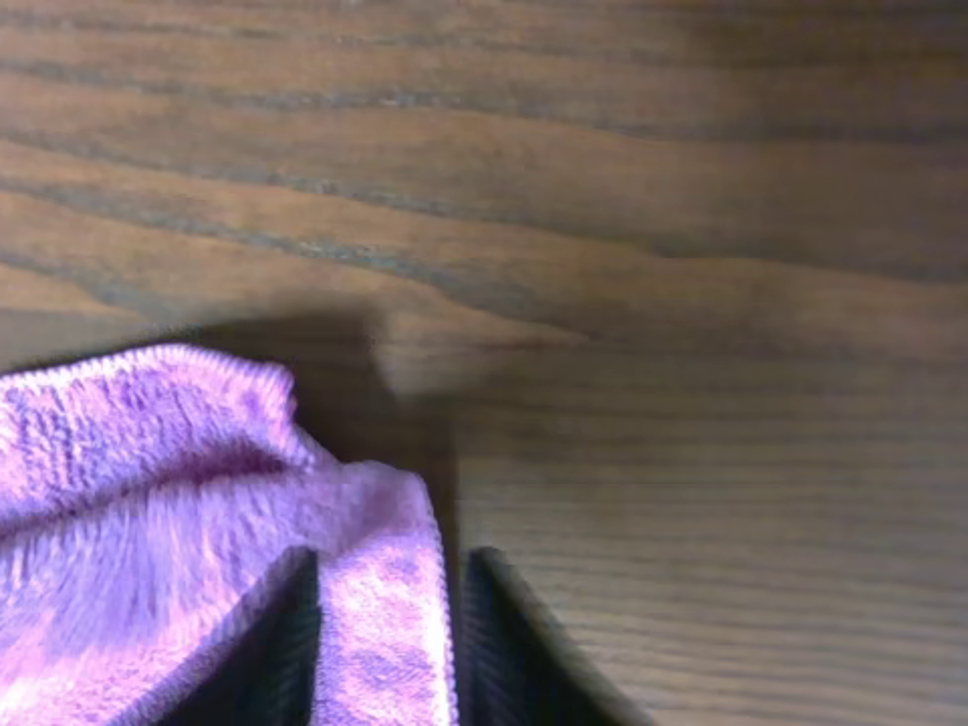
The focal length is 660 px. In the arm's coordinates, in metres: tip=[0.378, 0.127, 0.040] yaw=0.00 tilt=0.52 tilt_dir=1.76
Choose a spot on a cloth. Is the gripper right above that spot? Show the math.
Cloth: at (25, 527)
Going straight down, the gripper lands at: (410, 547)
Offset right in the picture ≈ -0.089 m
Offset up in the picture ≈ 0.000 m
Picture right, in the arm's axes = (cos(yaw), sin(yaw)) = (cos(0.00), sin(0.00)) = (1.000, 0.000)
Picture up, in the arm's axes = (-sin(yaw), cos(yaw)) = (0.000, 1.000)
Move = offset right * picture right + offset up * picture up = -0.089 * (1.000, 0.000) + 0.000 * (0.000, 1.000) = (-0.089, 0.000) m
New position = tip + move = (0.378, 0.127) + (-0.089, 0.000) = (0.289, 0.127) m
Distance to move = sqrt((-0.089)^2 + 0.000^2) = 0.089 m
Lined up (within 0.02 m)? 0.089 >= 0.02, so no
